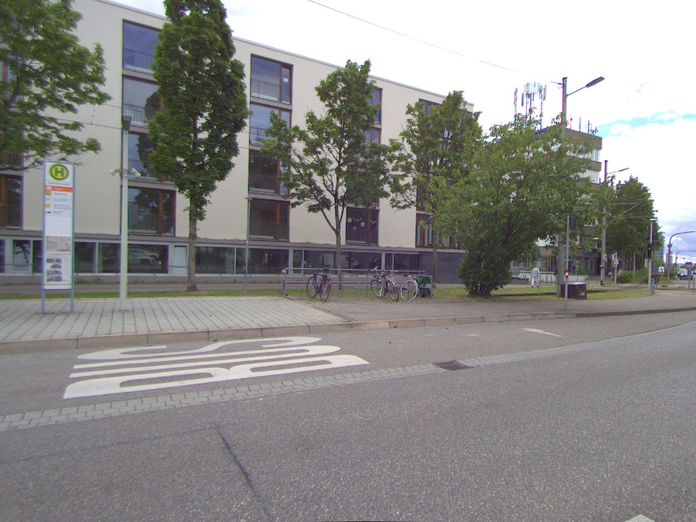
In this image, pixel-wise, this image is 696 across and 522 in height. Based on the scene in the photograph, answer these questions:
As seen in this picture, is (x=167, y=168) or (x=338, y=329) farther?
(x=167, y=168)

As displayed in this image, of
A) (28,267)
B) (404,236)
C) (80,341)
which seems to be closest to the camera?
(80,341)

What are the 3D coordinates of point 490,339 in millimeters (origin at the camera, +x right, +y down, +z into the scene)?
(2914, 1536, 8605)

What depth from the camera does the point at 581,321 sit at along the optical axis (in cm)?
1145

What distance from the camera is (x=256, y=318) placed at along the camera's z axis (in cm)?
910

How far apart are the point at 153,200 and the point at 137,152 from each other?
2.70 metres

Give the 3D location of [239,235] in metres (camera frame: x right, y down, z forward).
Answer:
(-6.31, -1.42, 25.23)

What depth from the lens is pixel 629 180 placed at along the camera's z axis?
53911 mm

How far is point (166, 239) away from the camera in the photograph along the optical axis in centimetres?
2241

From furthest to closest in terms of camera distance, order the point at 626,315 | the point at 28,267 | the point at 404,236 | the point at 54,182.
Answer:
the point at 404,236 → the point at 28,267 → the point at 626,315 → the point at 54,182

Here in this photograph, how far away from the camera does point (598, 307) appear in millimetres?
13857

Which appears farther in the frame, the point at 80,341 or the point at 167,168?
the point at 167,168

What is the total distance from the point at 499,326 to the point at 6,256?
2083cm

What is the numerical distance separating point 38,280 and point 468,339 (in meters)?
8.92

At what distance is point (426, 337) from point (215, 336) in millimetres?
4009

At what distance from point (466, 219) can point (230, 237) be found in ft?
44.2

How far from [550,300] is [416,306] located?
667 cm

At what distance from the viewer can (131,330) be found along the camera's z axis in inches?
293

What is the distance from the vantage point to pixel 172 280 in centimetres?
2141

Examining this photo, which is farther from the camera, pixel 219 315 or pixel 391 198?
pixel 391 198

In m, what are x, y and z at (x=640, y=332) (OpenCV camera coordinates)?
(7.28, 1.69, 10.32)

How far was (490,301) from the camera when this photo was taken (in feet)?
45.8

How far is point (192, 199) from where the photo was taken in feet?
57.3
